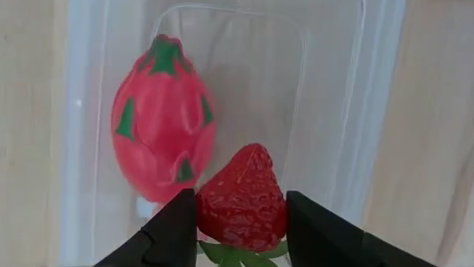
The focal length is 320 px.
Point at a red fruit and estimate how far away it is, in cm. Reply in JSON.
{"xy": [240, 218], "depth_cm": 9.6}
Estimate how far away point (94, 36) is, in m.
0.168
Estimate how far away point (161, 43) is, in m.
0.135
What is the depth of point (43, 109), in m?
0.175
